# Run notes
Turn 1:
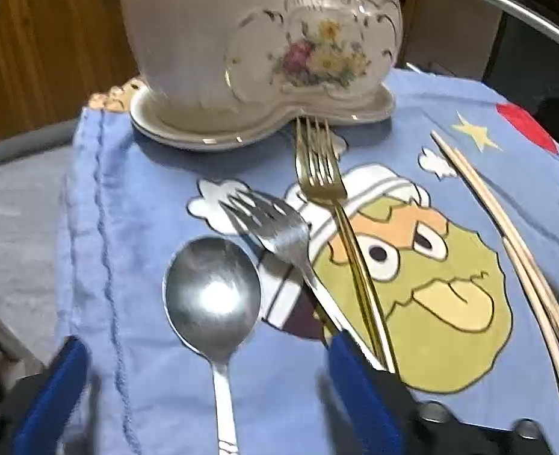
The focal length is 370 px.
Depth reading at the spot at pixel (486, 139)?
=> about 28.7 cm
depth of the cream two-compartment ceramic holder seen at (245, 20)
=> about 14.9 cm
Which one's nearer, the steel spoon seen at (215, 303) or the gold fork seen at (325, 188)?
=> the steel spoon
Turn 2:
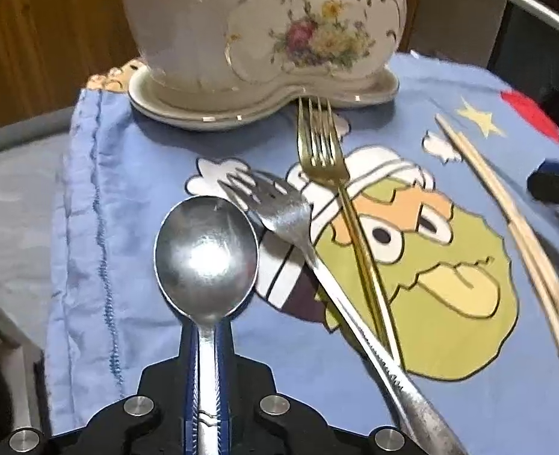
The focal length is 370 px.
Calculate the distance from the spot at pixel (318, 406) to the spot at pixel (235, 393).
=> about 5.1 cm
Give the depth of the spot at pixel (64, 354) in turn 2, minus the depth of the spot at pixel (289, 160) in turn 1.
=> -10.7 cm
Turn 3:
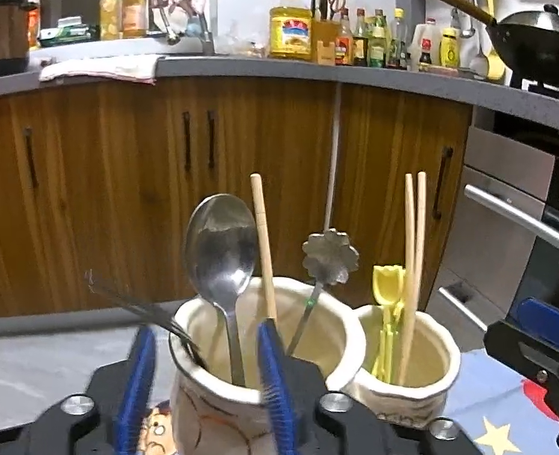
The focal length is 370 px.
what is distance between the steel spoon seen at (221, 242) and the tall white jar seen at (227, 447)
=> about 8.8 cm
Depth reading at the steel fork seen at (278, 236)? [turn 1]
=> about 16.1 cm
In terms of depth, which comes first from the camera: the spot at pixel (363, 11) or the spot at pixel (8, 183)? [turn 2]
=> the spot at pixel (363, 11)
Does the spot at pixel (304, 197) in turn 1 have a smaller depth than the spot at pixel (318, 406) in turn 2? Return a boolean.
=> false
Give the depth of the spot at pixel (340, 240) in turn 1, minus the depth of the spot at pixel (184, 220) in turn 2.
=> 4.2 cm
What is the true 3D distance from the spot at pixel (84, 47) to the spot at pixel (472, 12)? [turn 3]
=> about 127.7 cm
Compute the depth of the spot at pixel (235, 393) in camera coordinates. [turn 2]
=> about 8.2 cm
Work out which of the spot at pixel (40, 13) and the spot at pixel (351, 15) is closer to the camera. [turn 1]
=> the spot at pixel (351, 15)
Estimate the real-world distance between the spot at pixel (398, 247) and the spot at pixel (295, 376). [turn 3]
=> about 82.6 cm
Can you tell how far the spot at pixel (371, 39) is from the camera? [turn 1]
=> about 19.0 cm
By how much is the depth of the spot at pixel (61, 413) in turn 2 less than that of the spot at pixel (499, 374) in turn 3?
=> 22.7 cm
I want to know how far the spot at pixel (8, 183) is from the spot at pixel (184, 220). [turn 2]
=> about 100.3 cm
